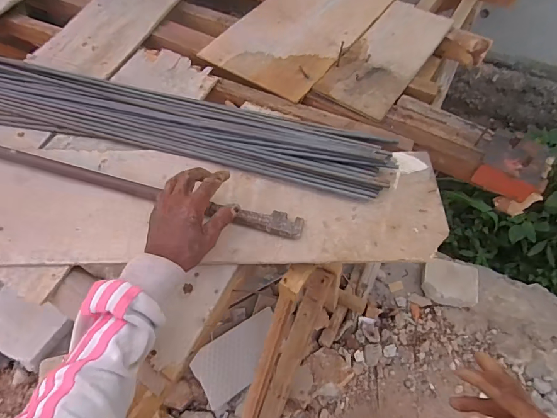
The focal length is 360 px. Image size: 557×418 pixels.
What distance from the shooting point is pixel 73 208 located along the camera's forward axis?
58.1cm

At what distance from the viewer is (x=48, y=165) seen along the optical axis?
628 millimetres

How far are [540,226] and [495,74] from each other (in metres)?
0.709

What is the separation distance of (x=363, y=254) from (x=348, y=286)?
3.271 feet

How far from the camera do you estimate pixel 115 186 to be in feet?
1.960

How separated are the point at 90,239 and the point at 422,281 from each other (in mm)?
1301

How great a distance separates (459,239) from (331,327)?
1006 mm

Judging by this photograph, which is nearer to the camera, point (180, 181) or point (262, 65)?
point (180, 181)

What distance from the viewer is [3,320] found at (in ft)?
4.441

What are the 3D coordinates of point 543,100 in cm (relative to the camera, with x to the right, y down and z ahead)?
(116.7, -47.7, 155.4)

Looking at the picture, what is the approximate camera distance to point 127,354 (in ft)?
1.233

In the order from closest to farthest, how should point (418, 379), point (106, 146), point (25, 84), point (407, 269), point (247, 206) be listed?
point (247, 206) < point (106, 146) < point (25, 84) < point (418, 379) < point (407, 269)

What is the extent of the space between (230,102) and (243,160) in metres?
0.165

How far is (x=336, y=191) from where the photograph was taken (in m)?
0.577

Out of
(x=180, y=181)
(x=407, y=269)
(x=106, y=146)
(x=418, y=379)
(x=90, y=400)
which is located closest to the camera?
(x=90, y=400)

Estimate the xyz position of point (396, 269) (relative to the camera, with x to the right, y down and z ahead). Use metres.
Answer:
(0.509, 0.262, 1.548)

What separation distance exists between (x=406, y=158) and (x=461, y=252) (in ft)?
5.150

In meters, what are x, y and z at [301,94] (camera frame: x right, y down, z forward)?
(0.045, -0.222, 0.702)

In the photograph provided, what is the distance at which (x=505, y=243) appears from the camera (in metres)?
1.776

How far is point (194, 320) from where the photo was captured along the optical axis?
493 mm

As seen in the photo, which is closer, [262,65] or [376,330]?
[262,65]

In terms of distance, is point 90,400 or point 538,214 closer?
point 90,400

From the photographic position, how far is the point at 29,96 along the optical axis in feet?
2.360
